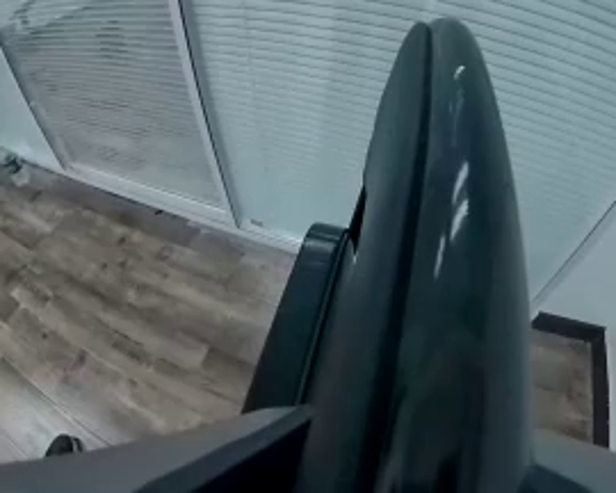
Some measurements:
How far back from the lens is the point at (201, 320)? Approx. 115.0 cm
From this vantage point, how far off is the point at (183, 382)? Approx. 103.2 cm
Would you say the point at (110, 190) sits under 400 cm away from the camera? Yep
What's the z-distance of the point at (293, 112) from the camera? Approx. 84.5 cm
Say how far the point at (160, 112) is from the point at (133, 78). Approx. 13.5 cm
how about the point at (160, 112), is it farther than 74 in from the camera Nope
